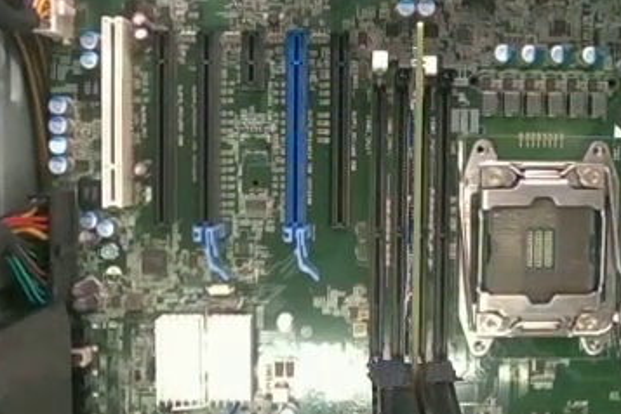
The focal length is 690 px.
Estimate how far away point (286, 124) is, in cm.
31.6
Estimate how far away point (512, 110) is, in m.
0.321
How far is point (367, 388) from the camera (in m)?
0.327
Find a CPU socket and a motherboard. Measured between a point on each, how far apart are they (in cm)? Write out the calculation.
CPU socket: at (543, 273), depth ~ 32.6 cm
Motherboard: at (341, 157), depth ~ 32.2 cm
Difference across the image ~ 11.0 cm
Depth difference = 32.6 - 32.2 = 0.4 cm
Straight-line distance = sqrt(difference across the image**2 + depth difference**2) = sqrt(11.0**2 + 0.4**2) = 11.0 cm
